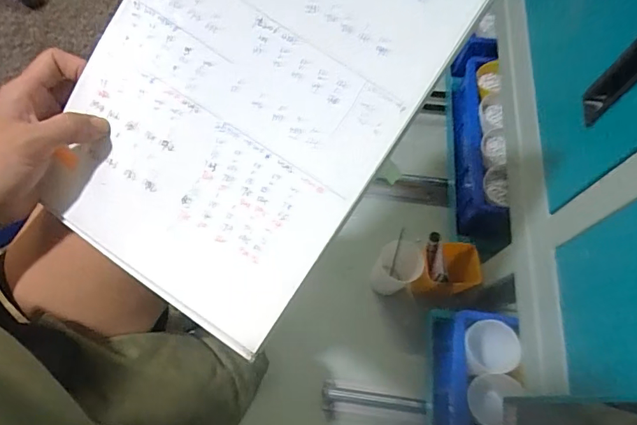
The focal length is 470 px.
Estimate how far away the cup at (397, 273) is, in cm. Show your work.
Edges: (396, 240), (396, 293)
Actual size ≈ 8.2 cm
Size in the image = 293 − 240 = 53 px
Distance = focal length × actual size / size in the image = 470 × 8.2 / 53 = 72.7 cm
